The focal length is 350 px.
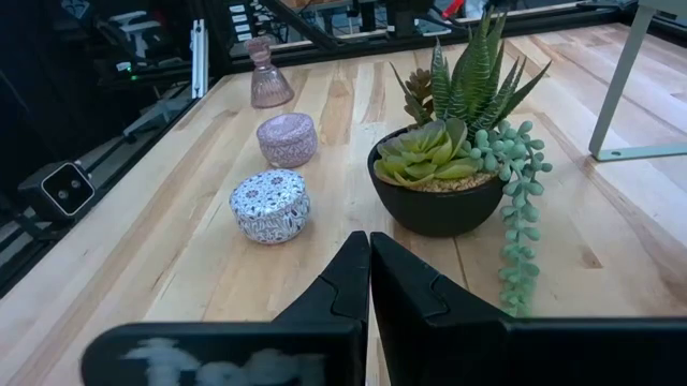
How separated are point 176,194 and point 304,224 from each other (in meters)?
0.168

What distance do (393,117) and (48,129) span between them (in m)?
2.536

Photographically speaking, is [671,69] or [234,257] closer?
[234,257]

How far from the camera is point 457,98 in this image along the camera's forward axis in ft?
0.796

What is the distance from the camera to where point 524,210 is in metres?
0.226

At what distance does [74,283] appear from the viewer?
0.283 meters

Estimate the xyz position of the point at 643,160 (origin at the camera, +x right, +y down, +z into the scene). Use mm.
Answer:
(260, -27, 299)

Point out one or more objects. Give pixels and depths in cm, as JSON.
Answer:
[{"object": "potted plant", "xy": [451, 161], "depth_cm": 22.2}]

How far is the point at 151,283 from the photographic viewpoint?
0.270 meters

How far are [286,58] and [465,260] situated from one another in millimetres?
561

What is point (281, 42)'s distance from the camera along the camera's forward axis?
72.0 centimetres

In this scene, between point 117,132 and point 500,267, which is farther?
point 117,132

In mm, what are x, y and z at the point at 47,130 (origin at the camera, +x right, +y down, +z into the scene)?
(-1809, -380, 2128)

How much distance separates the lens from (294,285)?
24.9 centimetres

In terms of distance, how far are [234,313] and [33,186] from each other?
9.66 inches

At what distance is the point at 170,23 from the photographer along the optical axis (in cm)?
69.3

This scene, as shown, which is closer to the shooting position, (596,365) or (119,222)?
(596,365)

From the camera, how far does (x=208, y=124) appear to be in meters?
0.508
